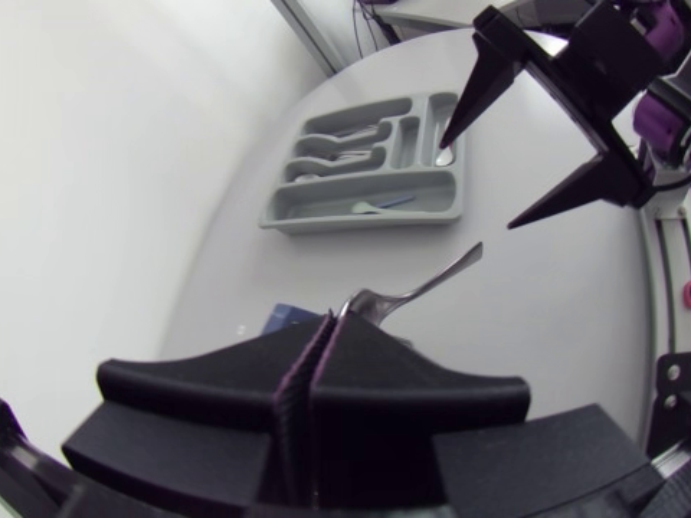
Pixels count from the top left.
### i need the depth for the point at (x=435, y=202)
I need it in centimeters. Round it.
Roughly 47 centimeters

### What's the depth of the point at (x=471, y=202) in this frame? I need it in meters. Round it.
Roughly 0.44 meters

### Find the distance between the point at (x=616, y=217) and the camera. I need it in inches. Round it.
Roughly 12 inches

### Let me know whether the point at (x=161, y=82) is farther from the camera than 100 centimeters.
No

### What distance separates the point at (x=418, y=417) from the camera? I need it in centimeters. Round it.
Roughly 4 centimeters

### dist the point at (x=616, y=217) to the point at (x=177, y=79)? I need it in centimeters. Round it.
Roughly 97 centimeters

